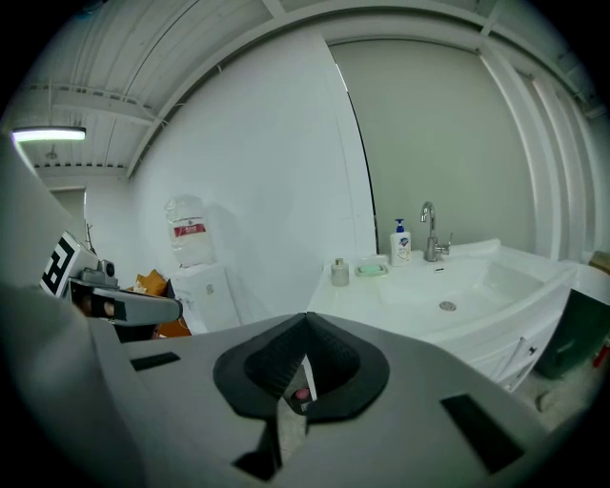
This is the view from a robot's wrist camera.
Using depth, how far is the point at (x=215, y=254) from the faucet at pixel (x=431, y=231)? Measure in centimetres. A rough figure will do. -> 135 centimetres
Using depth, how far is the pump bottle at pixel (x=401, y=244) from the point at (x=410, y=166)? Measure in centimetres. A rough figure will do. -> 47 centimetres
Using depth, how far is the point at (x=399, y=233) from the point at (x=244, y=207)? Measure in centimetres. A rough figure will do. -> 86 centimetres
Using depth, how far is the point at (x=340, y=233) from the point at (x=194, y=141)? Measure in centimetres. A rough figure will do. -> 144 centimetres
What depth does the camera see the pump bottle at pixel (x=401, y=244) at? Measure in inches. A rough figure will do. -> 21 inches
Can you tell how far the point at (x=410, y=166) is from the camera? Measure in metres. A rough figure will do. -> 0.64 metres
